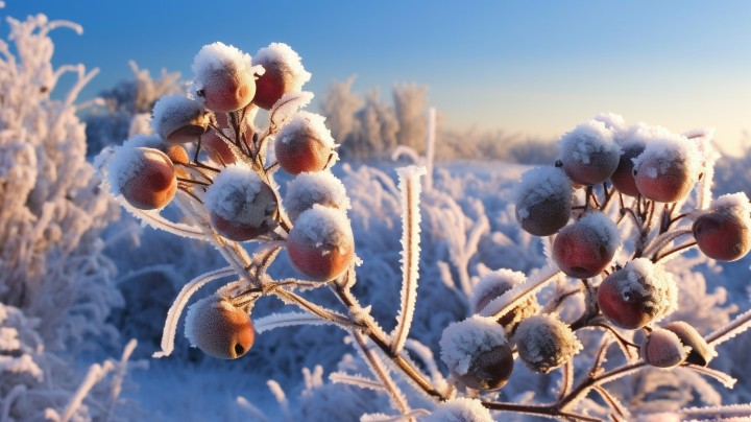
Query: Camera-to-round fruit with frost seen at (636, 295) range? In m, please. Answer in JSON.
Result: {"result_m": 0.173}
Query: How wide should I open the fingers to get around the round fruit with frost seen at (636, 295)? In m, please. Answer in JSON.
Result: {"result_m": 0.013}
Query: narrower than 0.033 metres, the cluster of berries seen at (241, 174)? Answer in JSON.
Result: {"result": false}
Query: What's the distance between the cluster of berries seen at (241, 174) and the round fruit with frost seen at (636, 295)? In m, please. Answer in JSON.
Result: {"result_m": 0.068}
